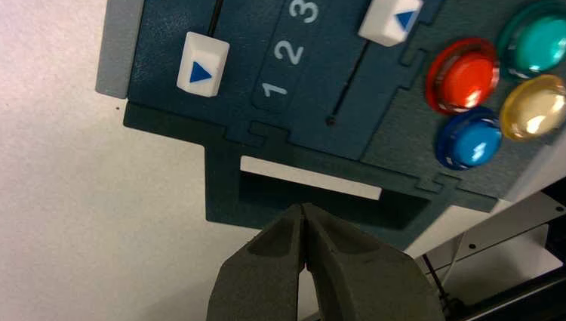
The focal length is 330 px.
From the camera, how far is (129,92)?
124 millimetres

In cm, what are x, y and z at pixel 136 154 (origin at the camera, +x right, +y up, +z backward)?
(-9.7, 0.4, -21.6)

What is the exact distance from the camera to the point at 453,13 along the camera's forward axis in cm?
13.1

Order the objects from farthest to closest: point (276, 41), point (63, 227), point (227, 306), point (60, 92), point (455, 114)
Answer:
point (63, 227) → point (60, 92) → point (455, 114) → point (276, 41) → point (227, 306)

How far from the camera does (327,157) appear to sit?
0.15m

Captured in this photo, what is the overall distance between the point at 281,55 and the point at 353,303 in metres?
0.09

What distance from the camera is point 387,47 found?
0.438 feet

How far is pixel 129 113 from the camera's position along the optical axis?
128 millimetres

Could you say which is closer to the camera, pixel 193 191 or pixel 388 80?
pixel 388 80

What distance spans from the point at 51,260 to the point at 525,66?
0.32m

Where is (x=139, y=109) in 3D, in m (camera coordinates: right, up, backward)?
(-0.057, 0.020, -0.128)

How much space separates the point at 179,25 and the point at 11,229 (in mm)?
212

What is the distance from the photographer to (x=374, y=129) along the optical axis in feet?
0.50

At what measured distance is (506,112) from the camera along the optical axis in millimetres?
161

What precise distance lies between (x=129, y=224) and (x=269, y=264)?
19.7 centimetres

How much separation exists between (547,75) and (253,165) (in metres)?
0.18

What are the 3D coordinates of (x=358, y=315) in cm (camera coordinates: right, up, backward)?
(1.6, -3.3, -7.0)

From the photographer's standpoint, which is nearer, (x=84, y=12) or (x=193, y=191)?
(x=84, y=12)

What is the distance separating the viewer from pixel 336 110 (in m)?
0.14

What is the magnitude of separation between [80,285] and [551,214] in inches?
23.89

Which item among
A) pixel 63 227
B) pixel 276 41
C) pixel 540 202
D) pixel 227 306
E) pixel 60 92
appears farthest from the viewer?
pixel 540 202

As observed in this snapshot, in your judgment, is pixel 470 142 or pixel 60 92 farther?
pixel 60 92

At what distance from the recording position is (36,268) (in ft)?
0.81
